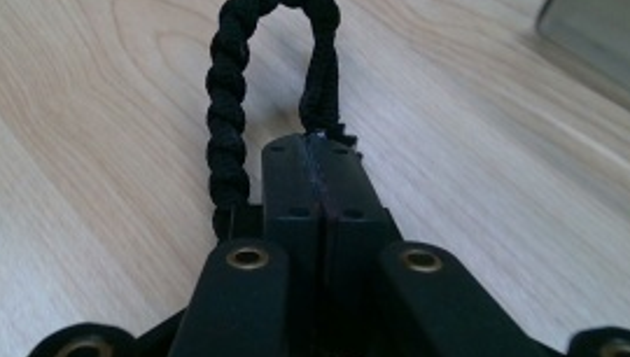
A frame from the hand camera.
Prompt: So how far is the surface at (31, 80) from the surface at (411, 206)? Round it. Write numbers in words.
Response: Ten centimetres

Prompt: As seen in the photo, which lies farther from the camera: the surface at (227, 117) or the surface at (411, 206)?
Response: The surface at (411, 206)

Prompt: For the surface at (99, 40) and the surface at (85, 269), which is farther from the camera?
Response: The surface at (99, 40)

Prompt: Range to the surface at (453, 192)? Round it. Write numbers in words.
Response: Twelve centimetres

